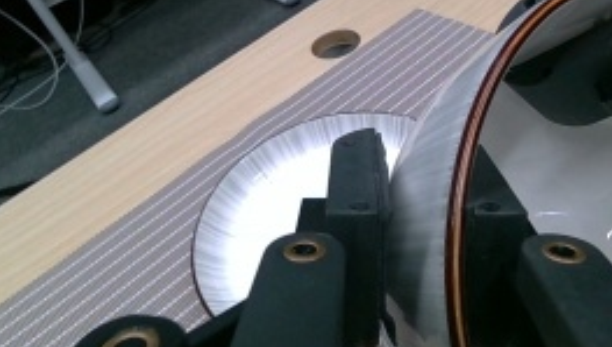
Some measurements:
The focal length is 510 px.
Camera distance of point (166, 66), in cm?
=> 185 cm
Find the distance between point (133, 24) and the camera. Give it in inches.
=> 84 in
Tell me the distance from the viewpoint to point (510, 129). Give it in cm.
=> 13 cm
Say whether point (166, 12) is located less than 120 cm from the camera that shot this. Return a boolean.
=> false
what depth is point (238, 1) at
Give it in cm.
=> 205 cm
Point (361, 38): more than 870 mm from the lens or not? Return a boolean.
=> false
